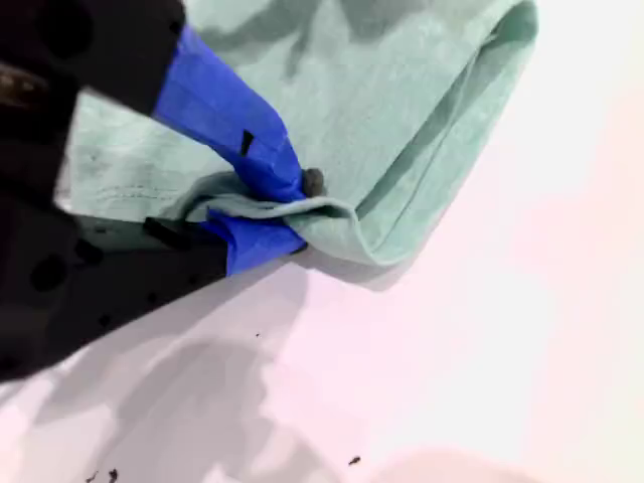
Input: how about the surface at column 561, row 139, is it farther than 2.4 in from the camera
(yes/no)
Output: Yes
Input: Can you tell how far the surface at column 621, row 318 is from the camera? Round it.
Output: 0.12 m
